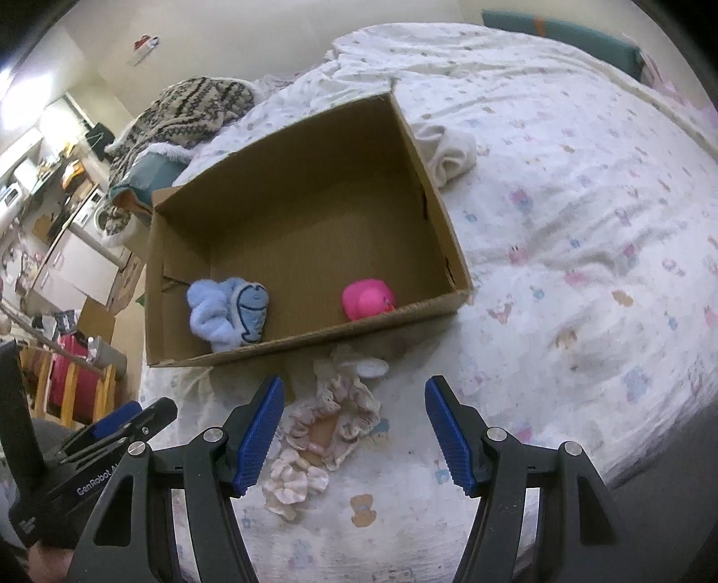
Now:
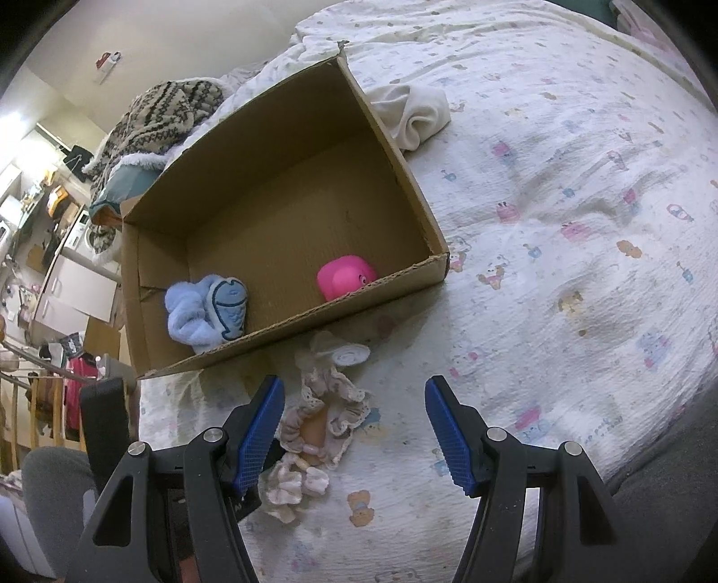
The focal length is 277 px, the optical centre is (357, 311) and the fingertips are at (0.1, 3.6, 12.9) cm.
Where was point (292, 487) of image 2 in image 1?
[298, 486]
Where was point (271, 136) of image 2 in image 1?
[314, 156]
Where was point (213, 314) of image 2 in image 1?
[235, 315]
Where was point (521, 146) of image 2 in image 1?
[537, 195]
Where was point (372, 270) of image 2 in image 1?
[393, 295]
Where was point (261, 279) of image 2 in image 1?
[283, 289]
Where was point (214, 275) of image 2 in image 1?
[238, 278]
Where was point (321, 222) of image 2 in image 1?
[348, 244]
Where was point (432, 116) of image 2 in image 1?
[461, 159]
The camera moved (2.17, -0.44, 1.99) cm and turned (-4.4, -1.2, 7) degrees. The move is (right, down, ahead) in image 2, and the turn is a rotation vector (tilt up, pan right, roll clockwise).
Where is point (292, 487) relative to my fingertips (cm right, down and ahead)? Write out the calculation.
In image 1: (298, 486)
Lens distortion: too large to triangulate
Depth by eye ~ 16.2 cm
Right of the camera ~ -4.5 cm
Down from the camera ~ 12.4 cm
Offset = (right, down, depth) - fingertips = (-4.5, 12.4, 16.2) - (0.1, 3.6, 12.9) = (-4.6, 8.8, 3.3) cm
Would closing now pinch that exact spot? no
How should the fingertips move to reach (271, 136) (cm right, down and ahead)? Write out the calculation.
In image 1: (314, 156)
Lens distortion: too large to triangulate
Depth by eye ~ 20.9 cm
Right of the camera ~ -7.9 cm
Down from the camera ~ -16.2 cm
Offset = (right, down, depth) - fingertips = (-7.9, -16.2, 20.9) - (0.1, 3.6, 12.9) = (-8.0, -19.8, 8.0) cm
Would closing now pinch that exact spot? no
